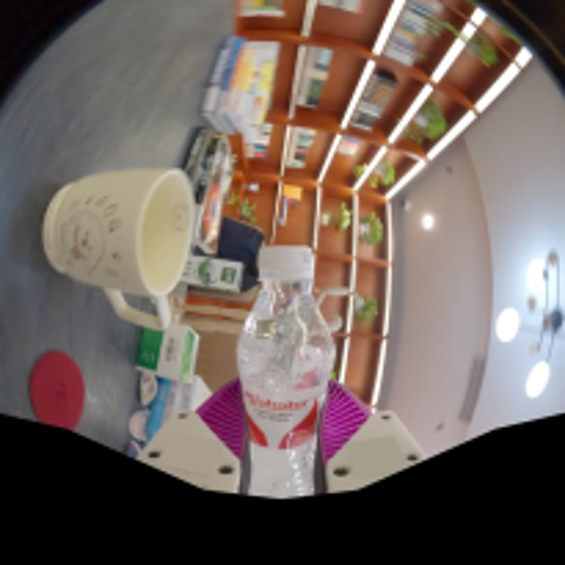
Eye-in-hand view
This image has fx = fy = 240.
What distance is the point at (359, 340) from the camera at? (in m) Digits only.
2.471
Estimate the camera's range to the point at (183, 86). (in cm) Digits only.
26.0
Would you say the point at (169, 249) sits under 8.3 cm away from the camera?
no
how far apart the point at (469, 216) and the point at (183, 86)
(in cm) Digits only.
208.4
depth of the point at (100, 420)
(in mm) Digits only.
182
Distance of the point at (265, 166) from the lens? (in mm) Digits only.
2514
